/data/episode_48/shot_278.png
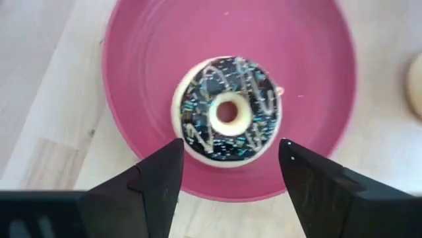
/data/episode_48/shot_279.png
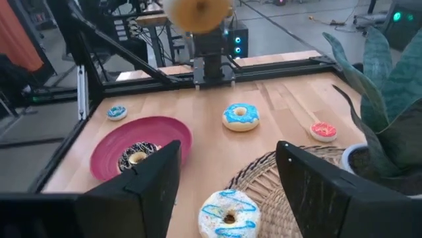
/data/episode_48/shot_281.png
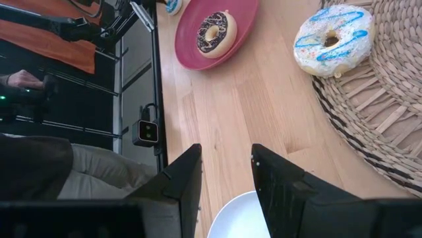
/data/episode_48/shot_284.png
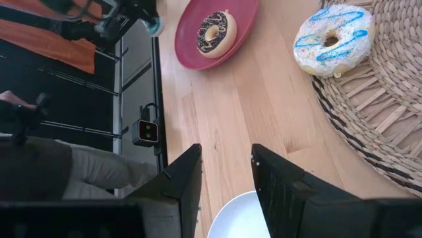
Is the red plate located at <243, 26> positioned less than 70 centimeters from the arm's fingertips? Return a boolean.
true
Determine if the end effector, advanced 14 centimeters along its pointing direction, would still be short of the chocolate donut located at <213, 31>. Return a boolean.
true
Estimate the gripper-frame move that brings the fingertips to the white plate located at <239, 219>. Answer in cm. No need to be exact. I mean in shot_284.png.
3 centimeters right / 18 centimeters down / 13 centimeters forward
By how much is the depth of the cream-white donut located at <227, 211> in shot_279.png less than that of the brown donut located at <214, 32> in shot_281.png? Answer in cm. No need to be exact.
9 centimeters
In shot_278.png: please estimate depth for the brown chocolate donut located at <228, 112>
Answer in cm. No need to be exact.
approx. 16 centimeters
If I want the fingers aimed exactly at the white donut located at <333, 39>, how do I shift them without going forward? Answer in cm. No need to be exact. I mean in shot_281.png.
13 centimeters right / 5 centimeters up
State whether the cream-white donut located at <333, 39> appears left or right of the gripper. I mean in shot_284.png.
right
